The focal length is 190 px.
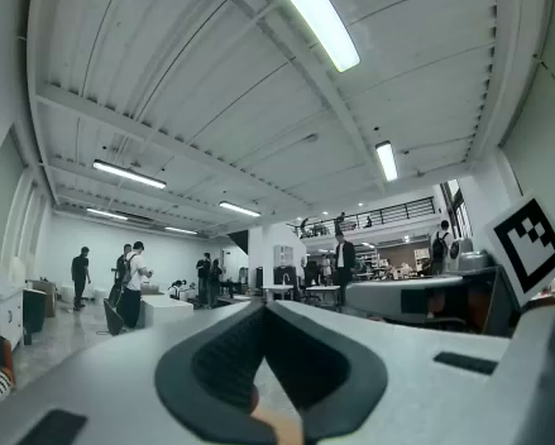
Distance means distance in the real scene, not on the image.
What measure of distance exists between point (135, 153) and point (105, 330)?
311.8 centimetres

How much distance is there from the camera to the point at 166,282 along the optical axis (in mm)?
4483

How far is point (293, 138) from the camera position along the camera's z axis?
7.944ft

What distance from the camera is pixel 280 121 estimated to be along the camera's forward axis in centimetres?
212.0

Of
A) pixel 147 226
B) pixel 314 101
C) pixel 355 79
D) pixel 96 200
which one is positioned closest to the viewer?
pixel 355 79

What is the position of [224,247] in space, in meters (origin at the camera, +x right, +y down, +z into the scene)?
(-1.584, 0.751, 5.569)

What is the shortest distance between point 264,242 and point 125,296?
339.9 cm

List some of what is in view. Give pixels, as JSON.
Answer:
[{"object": "square-marker cube", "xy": [527, 244]}]

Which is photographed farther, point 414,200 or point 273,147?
point 414,200

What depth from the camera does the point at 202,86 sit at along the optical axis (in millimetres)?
1521

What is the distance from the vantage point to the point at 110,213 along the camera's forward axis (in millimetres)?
3743

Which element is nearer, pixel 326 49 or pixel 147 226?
pixel 326 49

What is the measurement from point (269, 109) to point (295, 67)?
1.865 ft

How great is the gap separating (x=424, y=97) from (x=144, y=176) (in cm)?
392.2

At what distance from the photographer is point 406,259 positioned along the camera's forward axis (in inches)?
188.78

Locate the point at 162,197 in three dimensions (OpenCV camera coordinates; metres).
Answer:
(-2.510, -0.521, 3.726)

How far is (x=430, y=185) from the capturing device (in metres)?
3.406

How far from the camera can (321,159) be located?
298.1 centimetres
